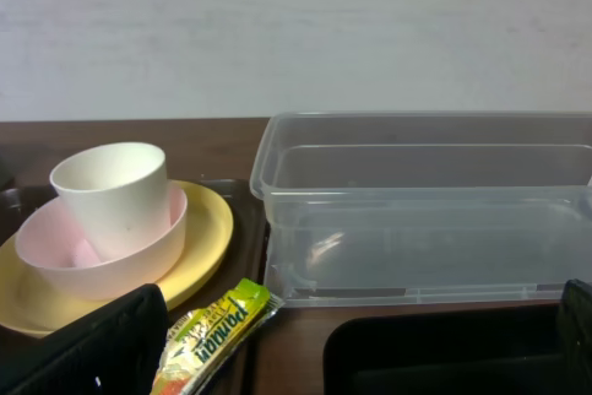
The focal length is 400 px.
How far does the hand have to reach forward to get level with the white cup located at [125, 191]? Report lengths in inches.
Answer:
About 7.0 inches, forward only.
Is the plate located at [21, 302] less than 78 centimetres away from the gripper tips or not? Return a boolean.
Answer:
true
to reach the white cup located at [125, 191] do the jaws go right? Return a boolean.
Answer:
false
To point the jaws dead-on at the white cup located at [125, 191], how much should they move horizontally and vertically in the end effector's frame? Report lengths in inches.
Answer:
Move the gripper 6.5 inches left and 2.3 inches down.
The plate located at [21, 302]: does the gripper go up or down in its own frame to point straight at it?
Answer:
For pointing at the plate located at [21, 302], the required vertical shift in gripper coordinates is down.
